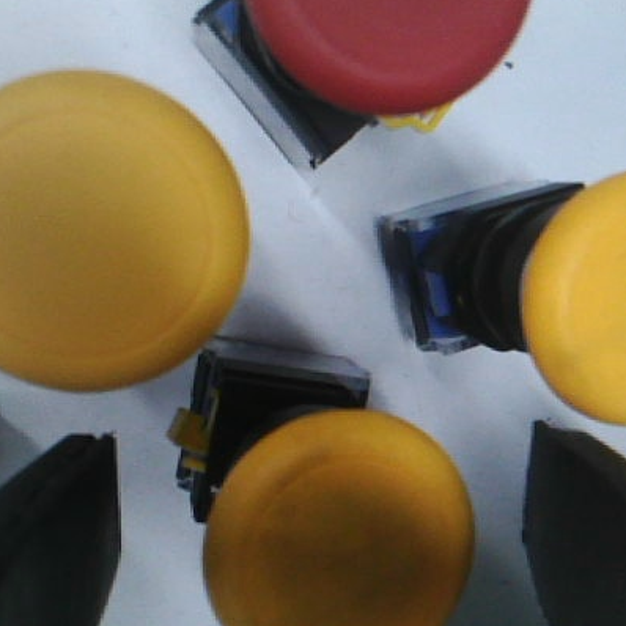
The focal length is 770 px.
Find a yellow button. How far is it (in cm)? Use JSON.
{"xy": [82, 224], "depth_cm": 9.0}
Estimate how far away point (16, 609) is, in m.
0.081
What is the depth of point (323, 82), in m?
0.097
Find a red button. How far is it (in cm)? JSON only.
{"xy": [382, 38], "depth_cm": 9.6}
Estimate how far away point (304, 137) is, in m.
0.146
